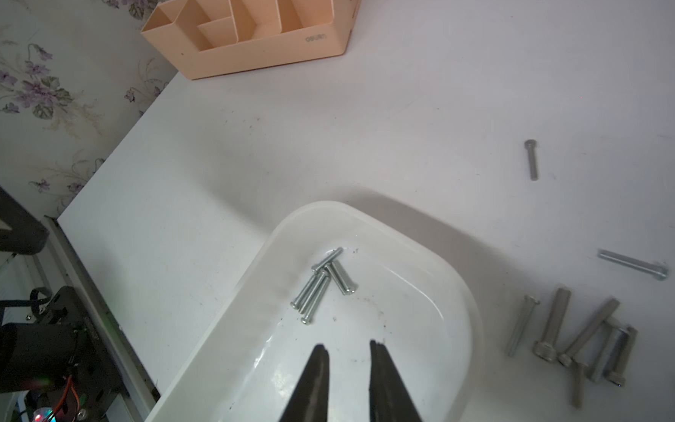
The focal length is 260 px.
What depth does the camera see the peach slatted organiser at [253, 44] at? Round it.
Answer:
39 cm
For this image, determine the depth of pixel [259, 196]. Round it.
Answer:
31 cm
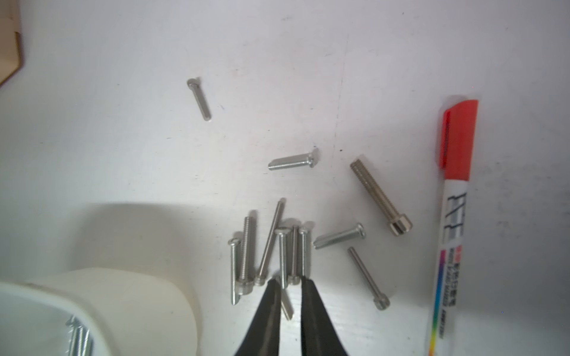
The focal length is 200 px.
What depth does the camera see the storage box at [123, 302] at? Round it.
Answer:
12 cm
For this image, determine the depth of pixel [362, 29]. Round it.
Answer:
14 cm
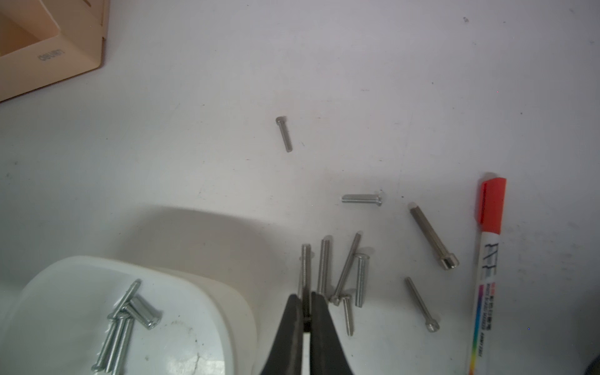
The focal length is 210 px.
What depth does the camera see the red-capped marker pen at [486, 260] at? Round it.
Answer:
15 cm
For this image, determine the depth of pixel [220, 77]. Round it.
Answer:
25 cm
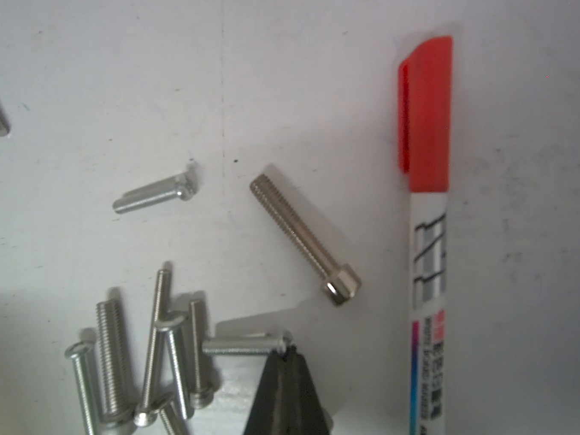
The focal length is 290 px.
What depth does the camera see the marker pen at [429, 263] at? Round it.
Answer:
9 cm
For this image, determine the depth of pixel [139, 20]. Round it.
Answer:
11 cm
